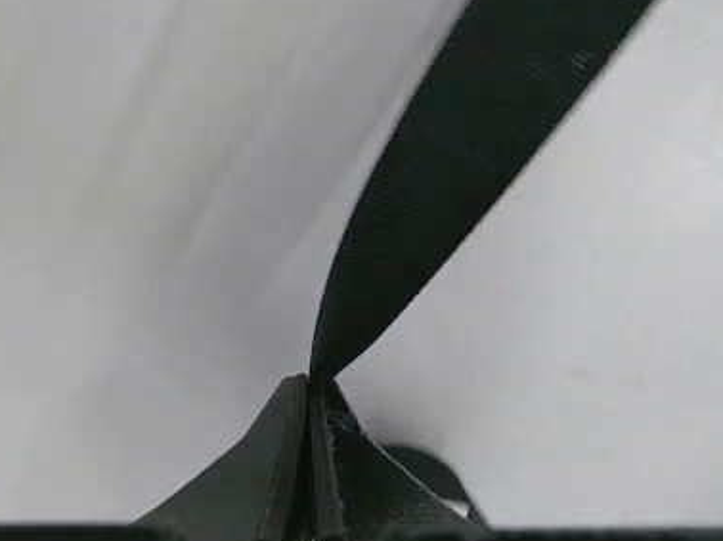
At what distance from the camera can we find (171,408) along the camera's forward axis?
222 mm

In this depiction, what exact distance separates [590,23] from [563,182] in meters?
0.05

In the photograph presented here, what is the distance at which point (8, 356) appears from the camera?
0.734 ft

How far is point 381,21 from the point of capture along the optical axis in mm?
175

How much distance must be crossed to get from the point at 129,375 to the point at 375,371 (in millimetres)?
74

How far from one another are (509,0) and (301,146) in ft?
0.21

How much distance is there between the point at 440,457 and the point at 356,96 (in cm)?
10.3

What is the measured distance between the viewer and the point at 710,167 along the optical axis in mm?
178

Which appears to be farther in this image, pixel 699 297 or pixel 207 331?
pixel 207 331

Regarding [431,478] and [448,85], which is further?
[431,478]

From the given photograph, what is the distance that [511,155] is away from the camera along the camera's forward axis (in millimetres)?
154

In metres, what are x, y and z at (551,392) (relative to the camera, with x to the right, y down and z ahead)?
(0.050, 0.033, 0.203)

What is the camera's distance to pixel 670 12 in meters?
0.17

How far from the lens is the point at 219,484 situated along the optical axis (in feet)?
0.29

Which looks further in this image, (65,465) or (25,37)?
(65,465)

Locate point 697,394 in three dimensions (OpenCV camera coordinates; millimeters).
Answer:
(87, 33, 199)

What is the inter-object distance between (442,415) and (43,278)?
12.1 cm

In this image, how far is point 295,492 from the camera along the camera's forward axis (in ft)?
0.28

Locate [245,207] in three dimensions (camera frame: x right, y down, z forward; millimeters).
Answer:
(-31, -16, 196)

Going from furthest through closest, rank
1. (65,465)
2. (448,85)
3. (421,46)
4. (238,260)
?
(65,465), (238,260), (421,46), (448,85)

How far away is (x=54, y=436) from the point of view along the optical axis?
0.763 ft

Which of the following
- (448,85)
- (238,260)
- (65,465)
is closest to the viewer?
(448,85)

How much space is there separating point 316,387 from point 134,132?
9.7 centimetres
